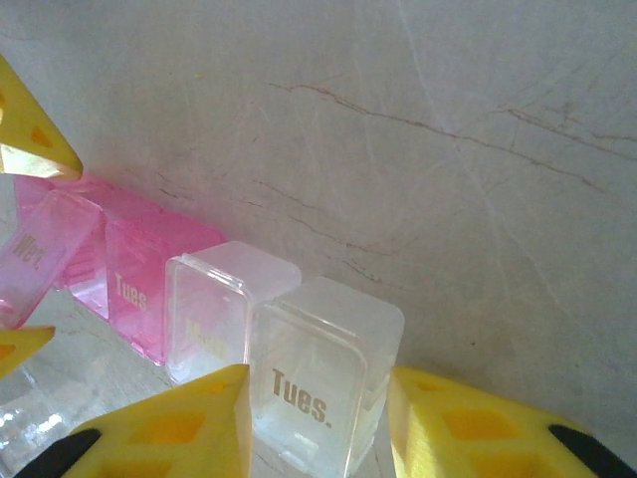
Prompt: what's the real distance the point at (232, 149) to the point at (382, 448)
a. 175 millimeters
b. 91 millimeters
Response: b.

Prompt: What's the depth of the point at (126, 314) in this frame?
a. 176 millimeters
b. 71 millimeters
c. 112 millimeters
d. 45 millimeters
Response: c.

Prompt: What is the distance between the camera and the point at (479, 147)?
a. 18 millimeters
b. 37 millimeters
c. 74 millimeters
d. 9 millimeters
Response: c.

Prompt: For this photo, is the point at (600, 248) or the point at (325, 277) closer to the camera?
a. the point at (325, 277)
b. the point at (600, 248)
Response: b.

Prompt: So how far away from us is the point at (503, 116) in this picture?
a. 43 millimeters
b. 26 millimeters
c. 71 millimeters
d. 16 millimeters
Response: c.

